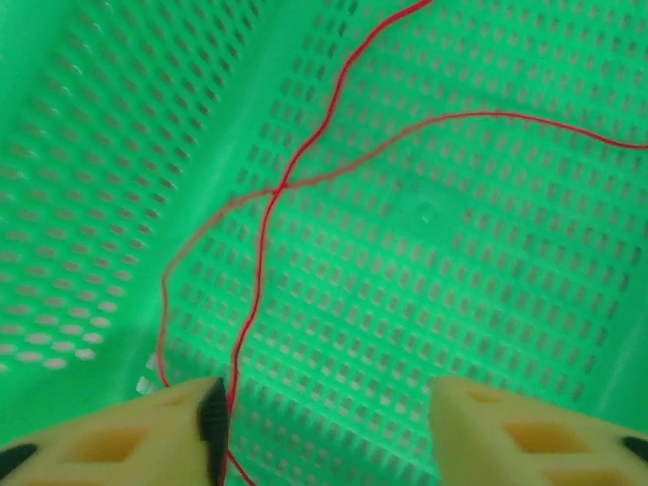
[request] Kindly provide the distance between the surface at (265, 201) and the green basket at (460, 306). I need it in cm.
[reply] 9.4 centimetres
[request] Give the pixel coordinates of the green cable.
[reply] I can't spot any green cable.
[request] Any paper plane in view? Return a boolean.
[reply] false
[request] Tell me how far into the scene the surface at (448, 336) sits, measured from the camera. I need it in cm.
[reply] 17.1 centimetres
